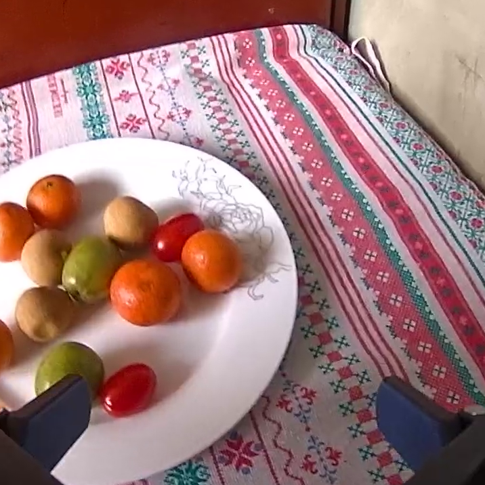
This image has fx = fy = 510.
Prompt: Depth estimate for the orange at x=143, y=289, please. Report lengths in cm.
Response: 22.5 cm.

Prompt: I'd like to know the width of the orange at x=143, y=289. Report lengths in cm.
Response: 3.4 cm.

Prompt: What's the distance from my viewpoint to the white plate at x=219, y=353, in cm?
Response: 22.9 cm.

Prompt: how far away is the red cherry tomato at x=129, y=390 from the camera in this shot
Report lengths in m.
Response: 0.207 m.

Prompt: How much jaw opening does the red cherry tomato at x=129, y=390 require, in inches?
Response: 0.8 in.

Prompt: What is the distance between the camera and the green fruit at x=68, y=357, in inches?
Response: 8.0 in.

